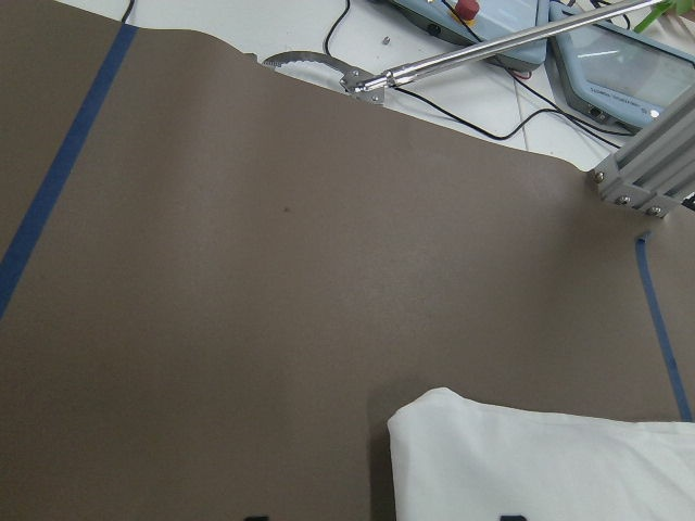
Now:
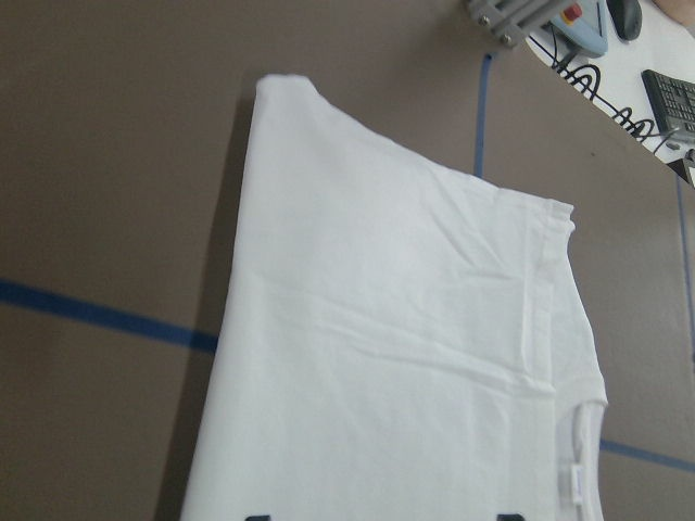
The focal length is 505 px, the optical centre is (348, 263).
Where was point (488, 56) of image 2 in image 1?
[640, 241]
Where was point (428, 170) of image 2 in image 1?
[625, 444]
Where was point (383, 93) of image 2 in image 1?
[538, 357]
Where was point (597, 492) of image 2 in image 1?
out of view
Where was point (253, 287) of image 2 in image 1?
out of view
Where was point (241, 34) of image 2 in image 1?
[356, 361]
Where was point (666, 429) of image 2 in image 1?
out of view
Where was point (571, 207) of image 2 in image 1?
out of view
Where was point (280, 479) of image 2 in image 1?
out of view
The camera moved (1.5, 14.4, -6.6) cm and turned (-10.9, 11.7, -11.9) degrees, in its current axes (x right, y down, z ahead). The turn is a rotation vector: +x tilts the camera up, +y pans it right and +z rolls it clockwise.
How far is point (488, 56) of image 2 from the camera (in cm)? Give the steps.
Same point in image 1: (640, 241)
Lens distortion: small
Corrected for the turn = (640, 241) rotated by (10.9, -11.7, 11.9) degrees = (527, 196)
Disparity in y = 196 - 56 = 140 px
Pixels from centre = 196 - 263 = -67 px
Depth = (focal length * move down - pixels from centre * move ahead) / disparity = (505 * 14.4 - (-67) * (-6.6)) / 140 = (7272 - 442.2) / 140 = 6829.8 / 140 = 48.8 cm
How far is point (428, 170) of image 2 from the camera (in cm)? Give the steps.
Same point in image 1: (625, 444)
Lens distortion: small
Corrected for the turn = (625, 444) rotated by (10.9, -11.7, 11.9) degrees = (465, 368)
Disparity in y = 368 - 170 = 198 px
Pixels from centre = 368 - 263 = 105 px
Depth = (focal length * move down - pixels from centre * move ahead) / disparity = (505 * 14.4 - 105 * (-6.6)) / 198 = (7272 - (-693)) / 198 = 7965 / 198 = 40.2 cm
